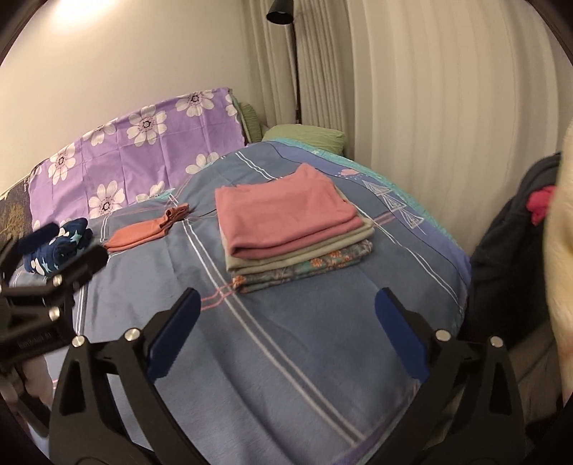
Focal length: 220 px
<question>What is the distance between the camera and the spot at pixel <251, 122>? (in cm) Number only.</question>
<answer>125</answer>
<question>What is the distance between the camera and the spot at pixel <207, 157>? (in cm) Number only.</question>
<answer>109</answer>
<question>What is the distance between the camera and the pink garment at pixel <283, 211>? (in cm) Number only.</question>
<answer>32</answer>
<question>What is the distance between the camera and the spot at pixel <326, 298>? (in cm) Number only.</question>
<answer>28</answer>
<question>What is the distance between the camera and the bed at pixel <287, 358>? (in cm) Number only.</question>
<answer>21</answer>
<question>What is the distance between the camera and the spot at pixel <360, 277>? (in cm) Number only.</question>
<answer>31</answer>
